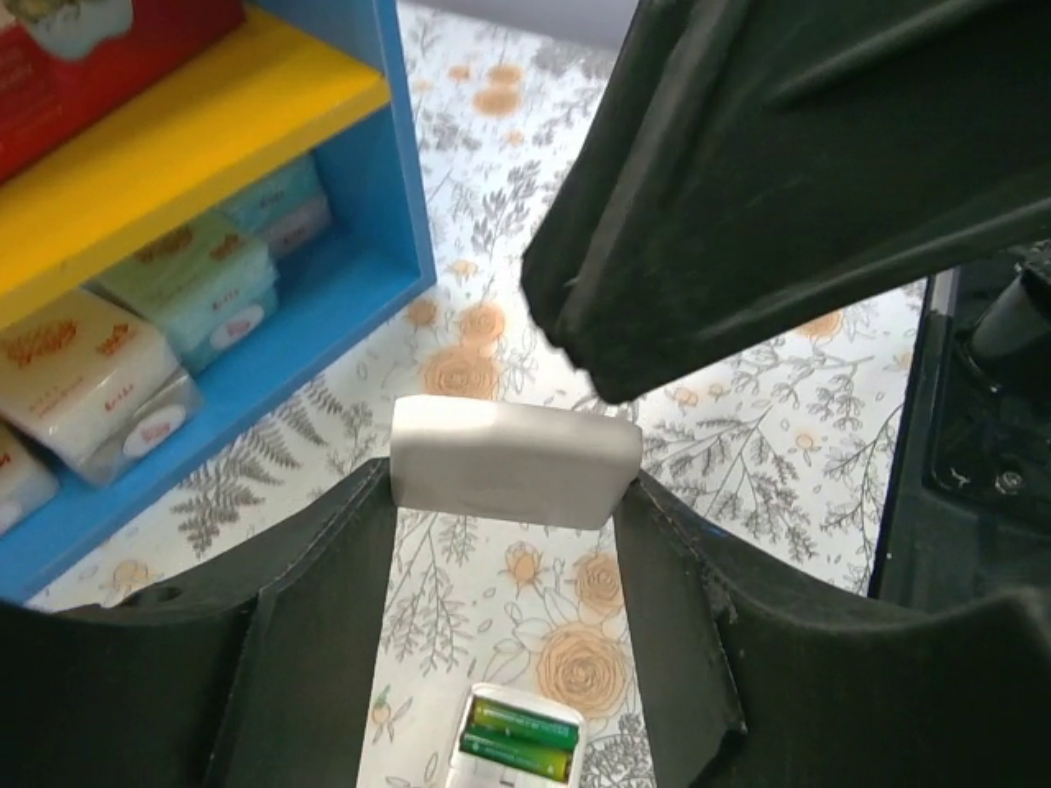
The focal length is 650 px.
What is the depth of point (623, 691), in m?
0.28
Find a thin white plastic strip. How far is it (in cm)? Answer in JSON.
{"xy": [501, 460], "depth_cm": 12.3}
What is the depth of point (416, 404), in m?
0.12
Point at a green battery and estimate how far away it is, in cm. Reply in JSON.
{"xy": [490, 714], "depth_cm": 26.1}
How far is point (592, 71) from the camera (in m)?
0.55
